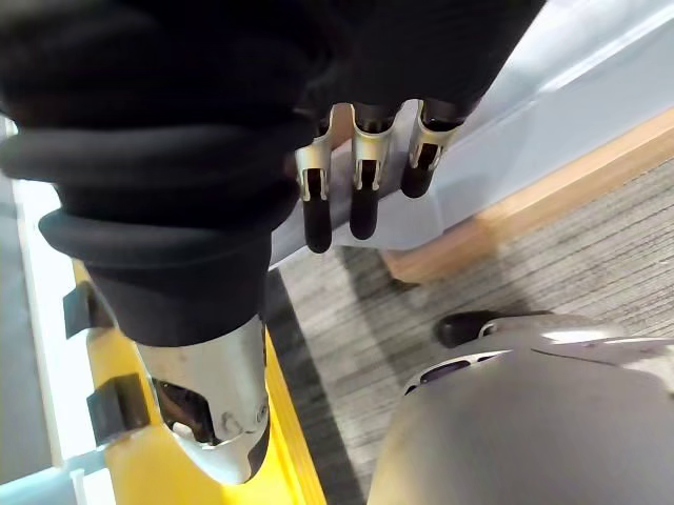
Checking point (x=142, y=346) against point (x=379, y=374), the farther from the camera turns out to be point (x=379, y=374).
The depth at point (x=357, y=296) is 63.0 cm.
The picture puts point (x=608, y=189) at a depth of 47.5 cm.
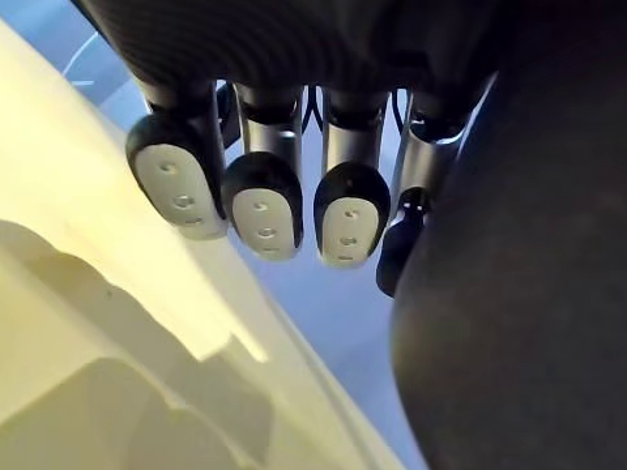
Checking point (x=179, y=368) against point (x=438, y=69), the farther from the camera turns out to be point (x=179, y=368).
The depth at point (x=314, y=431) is 16.4 cm.
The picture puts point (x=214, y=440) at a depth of 18.2 cm.
